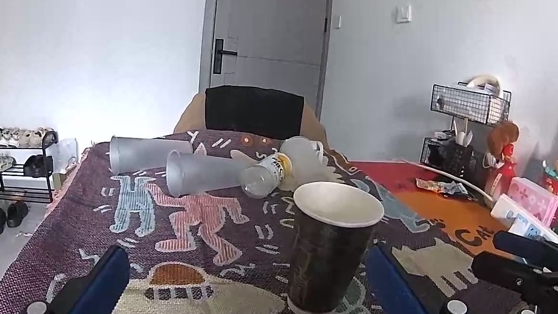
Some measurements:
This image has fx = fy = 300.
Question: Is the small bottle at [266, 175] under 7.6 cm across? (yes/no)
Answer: yes

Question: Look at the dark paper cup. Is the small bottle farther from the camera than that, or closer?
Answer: farther

